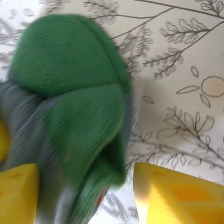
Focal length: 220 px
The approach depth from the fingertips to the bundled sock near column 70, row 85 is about 1.2 inches.
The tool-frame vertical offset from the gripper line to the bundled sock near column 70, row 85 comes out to 1.1 inches up.
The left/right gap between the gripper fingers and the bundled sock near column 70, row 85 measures 0.3 inches left.
